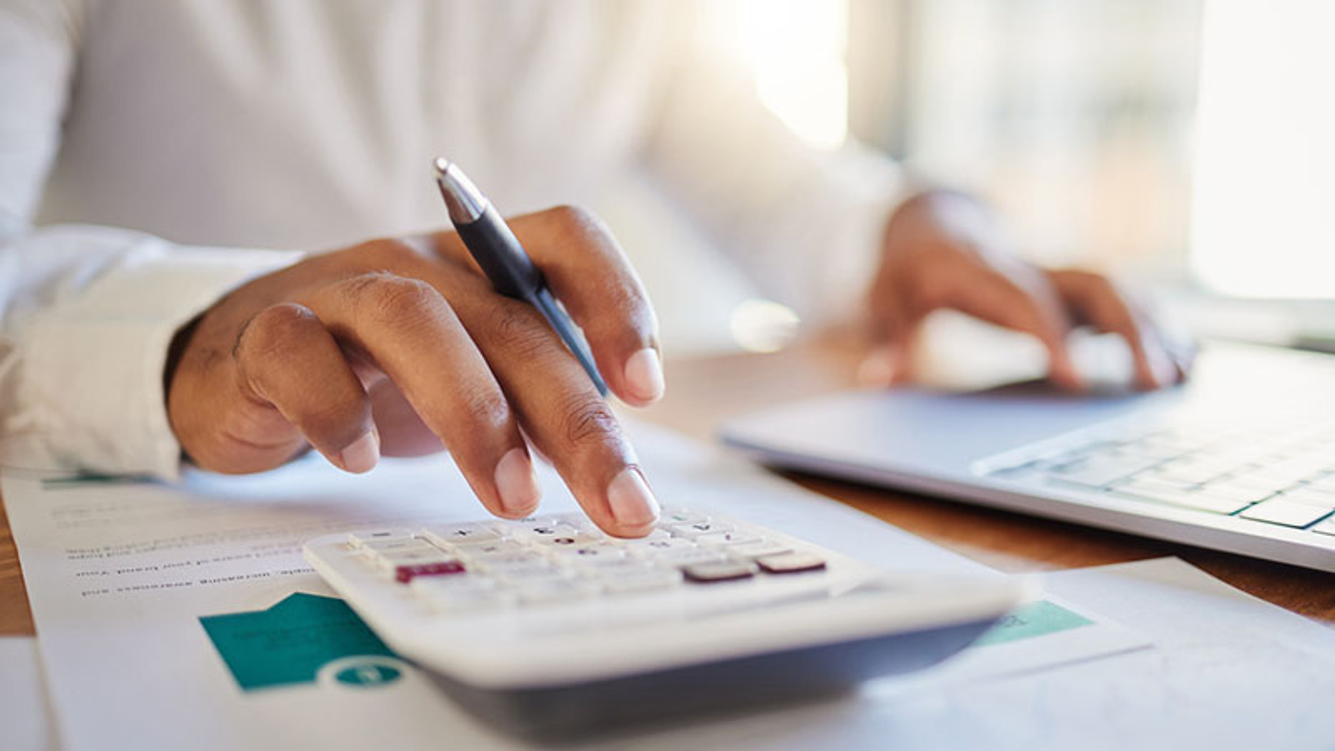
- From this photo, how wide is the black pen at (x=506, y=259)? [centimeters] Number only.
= 1.3
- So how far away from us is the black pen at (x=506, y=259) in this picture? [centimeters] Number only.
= 44.1
